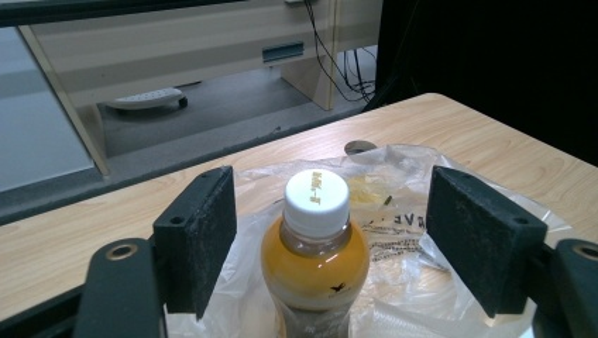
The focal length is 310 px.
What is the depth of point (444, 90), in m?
1.503
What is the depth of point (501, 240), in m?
0.069
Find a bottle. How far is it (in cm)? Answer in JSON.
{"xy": [315, 244], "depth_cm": 14.0}
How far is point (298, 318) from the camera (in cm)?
16.1
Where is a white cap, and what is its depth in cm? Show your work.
Position in the image: (316, 192)
Opposite edges: (316, 169), (316, 237)
Size in pixels = 237 - 169 = 68 px
Real size ≈ 3.2 cm
Distance = focal length × real size / size in pixels = 310 × 3.2 / 68 = 14.6 cm
